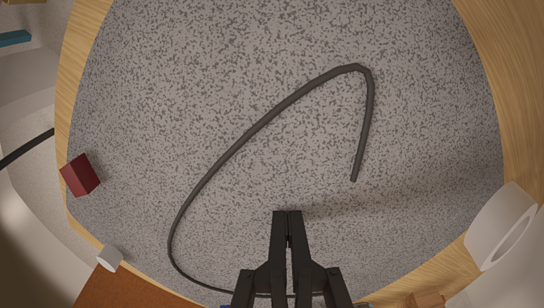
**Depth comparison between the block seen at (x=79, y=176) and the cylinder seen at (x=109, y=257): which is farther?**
The cylinder

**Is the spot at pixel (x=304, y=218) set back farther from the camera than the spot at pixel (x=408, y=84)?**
Yep

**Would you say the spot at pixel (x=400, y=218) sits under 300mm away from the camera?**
Yep

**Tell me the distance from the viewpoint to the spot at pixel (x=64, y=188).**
Around 156mm

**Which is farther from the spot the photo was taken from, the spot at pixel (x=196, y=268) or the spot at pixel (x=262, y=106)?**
The spot at pixel (x=196, y=268)

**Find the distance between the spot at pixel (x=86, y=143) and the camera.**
Around 124mm

